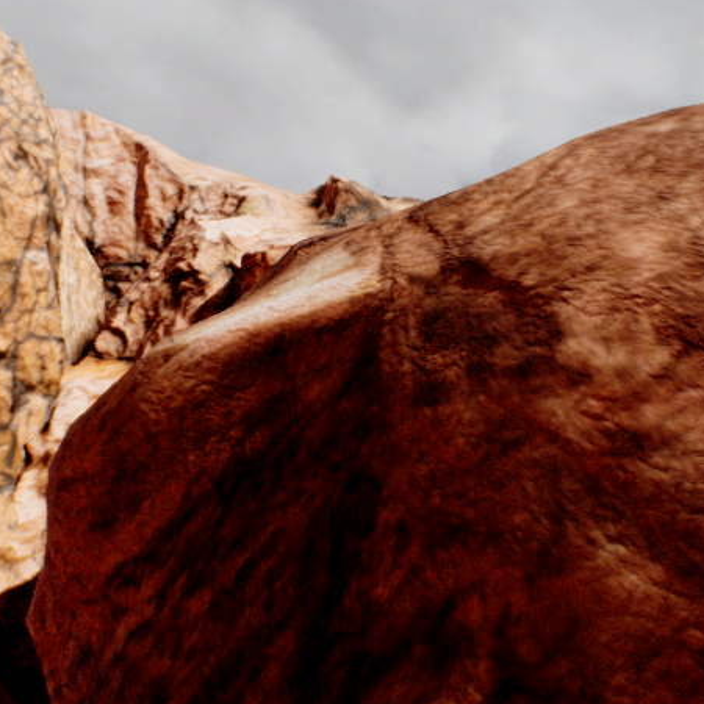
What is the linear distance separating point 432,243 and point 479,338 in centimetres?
93

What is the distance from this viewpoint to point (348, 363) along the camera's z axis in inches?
121

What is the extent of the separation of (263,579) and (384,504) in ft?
3.29

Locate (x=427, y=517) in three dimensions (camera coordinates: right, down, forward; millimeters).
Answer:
(357, 752, 2435)

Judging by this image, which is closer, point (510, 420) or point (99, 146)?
point (510, 420)

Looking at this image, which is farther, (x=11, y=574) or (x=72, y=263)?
(x=72, y=263)

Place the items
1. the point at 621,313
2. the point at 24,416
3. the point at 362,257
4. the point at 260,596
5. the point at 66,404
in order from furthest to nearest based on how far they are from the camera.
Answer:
the point at 66,404
the point at 24,416
the point at 362,257
the point at 260,596
the point at 621,313

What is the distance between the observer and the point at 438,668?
92.3 inches

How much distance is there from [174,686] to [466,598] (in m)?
2.12

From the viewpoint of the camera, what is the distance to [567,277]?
8.06 ft

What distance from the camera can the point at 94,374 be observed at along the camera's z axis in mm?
26167

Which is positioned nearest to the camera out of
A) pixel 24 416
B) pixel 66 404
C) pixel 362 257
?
pixel 362 257

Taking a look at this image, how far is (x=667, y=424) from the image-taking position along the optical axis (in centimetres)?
198

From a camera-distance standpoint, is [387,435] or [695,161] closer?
[387,435]

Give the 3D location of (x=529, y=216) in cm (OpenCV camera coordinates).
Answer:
(111, -85, 302)

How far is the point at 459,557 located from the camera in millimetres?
2319

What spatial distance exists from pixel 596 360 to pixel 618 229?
92cm

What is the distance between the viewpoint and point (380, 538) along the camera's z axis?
8.63 feet

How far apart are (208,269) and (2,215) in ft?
34.0

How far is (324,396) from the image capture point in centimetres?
313

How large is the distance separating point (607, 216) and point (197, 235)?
2971 cm

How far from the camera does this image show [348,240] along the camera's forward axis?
4116 millimetres

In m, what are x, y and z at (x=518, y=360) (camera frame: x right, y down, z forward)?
(0.79, 0.03, 2.36)
